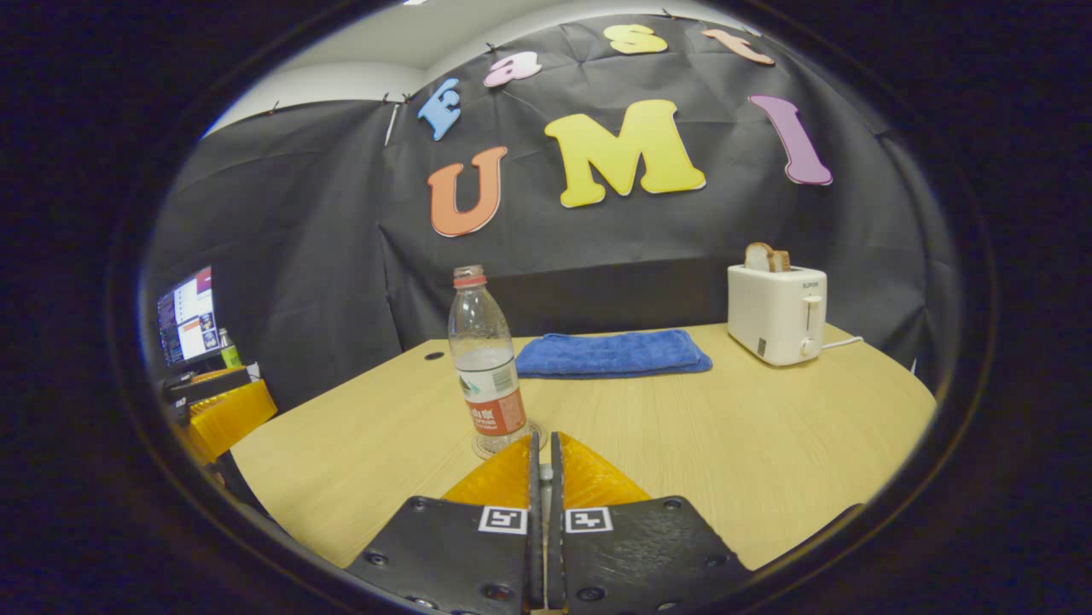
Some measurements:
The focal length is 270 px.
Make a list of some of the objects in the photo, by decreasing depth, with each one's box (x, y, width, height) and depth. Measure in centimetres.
1. orange letter U: [427, 146, 80, 91], 76.7 cm
2. blue towel: [516, 330, 196, 48], 47.1 cm
3. yellow letter M: [545, 100, 161, 108], 46.7 cm
4. bread slice: [745, 242, 45, 30], 37.7 cm
5. clear plastic bottle: [448, 265, 83, 189], 25.2 cm

